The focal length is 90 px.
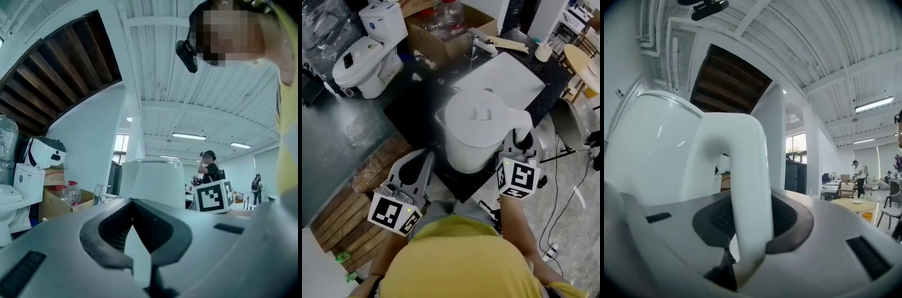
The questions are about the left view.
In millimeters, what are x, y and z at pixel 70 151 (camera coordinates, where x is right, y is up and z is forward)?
(-1309, -38, 1205)

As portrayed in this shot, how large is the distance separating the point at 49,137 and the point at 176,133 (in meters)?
3.54

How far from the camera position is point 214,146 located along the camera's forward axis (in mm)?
3918

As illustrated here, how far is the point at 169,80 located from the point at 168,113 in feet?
3.49

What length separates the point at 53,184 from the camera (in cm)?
63.3

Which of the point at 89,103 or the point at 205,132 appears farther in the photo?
the point at 205,132

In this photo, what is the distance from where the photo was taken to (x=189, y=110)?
2158mm

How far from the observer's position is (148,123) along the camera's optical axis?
10.655 feet

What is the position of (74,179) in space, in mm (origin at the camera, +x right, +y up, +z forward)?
(-1112, -466, 1076)

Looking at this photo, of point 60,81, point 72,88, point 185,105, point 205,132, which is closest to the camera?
point 60,81

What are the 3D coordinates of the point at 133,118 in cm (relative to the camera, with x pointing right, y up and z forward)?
(-39.3, 83.4, 243.6)

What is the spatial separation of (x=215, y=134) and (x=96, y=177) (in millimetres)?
4111

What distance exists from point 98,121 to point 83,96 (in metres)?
0.70

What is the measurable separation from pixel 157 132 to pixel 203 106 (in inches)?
79.40

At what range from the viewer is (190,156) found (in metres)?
4.68

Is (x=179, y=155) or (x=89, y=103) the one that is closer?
(x=89, y=103)

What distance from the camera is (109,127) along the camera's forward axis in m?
1.36

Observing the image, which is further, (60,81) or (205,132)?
(205,132)

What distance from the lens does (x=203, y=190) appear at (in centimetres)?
18.6

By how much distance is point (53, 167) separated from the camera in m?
0.71

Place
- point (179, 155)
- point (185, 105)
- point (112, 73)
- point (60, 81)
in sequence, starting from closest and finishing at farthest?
point (60, 81), point (112, 73), point (185, 105), point (179, 155)

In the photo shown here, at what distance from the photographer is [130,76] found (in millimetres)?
1340

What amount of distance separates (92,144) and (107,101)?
0.90m
